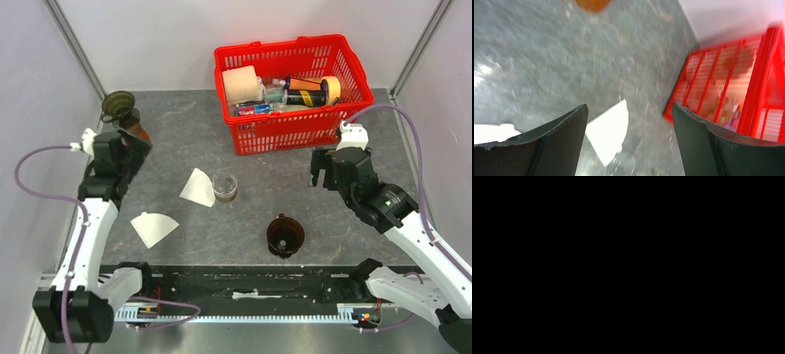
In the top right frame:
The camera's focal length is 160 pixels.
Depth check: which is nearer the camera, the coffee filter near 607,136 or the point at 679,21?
coffee filter near 607,136
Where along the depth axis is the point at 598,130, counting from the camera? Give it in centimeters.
35.4
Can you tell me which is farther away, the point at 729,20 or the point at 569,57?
point at 729,20
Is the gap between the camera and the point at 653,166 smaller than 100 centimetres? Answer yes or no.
yes
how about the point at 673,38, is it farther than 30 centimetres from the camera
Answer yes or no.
yes
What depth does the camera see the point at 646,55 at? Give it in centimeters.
43.5
